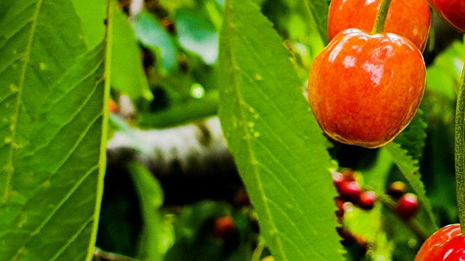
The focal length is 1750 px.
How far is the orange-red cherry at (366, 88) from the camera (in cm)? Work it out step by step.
Edges: (365, 32), (365, 147)
Real span ≈ 2.3 cm
Span in pixels = 147 − 32 = 115 px
Depth = focal length × real span / span in pixels = 1750 × 2.3 / 115 = 35.0 cm
